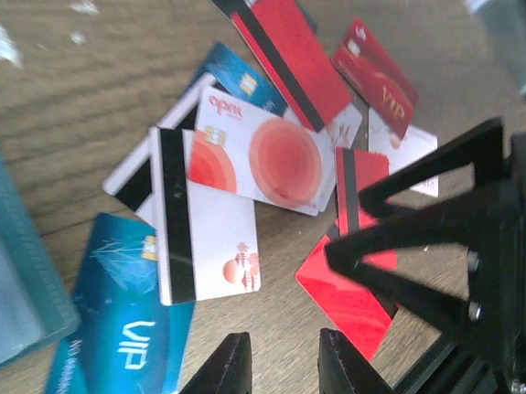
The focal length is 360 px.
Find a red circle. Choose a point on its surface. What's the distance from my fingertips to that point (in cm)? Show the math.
Where the fingertips would meet: pixel (285, 353), depth: about 9.5 cm
Red circle: pixel (284, 157), depth: about 21.5 cm
Forward = object depth - fingertip depth = 21.5 - 9.5 = 12.0 cm
Right of the fingertips: about 0.0 cm
Down from the fingertips: about -7.4 cm
Total distance = sqrt(forward^2 + right^2 + down^2) = sqrt(12.0^2 + 0.0^2 + (-7.4)^2) = 14.1 cm
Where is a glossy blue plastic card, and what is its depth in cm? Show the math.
Position in the image: (116, 369)
Opposite edges: (81, 318), (184, 348)
Size in the image = sqrt((184 - 81)^2 + (348 - 318)^2) = 107 px
True size: about 4.7 cm
Distance = focal length * true size / size in the image = 360 * 4.7 / 107 = 15.8 cm
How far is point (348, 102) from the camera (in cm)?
25.5
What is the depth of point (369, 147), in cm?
26.2
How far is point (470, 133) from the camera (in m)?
0.172
